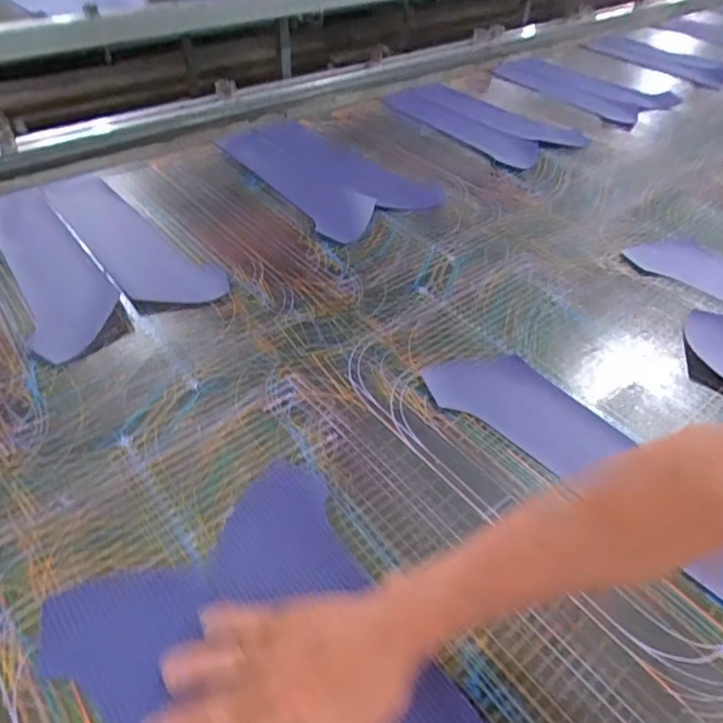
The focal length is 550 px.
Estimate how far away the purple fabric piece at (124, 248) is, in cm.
76.3
